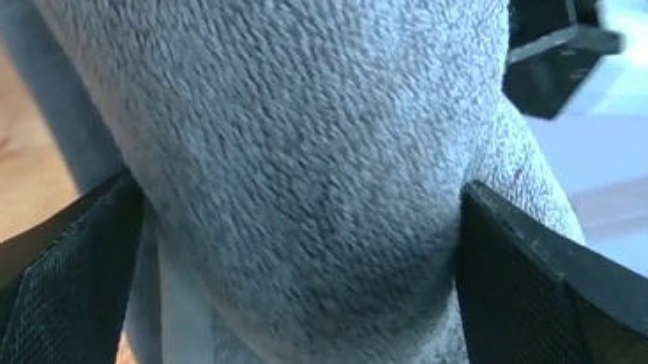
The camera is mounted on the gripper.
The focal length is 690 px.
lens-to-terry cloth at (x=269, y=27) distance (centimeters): 9.9
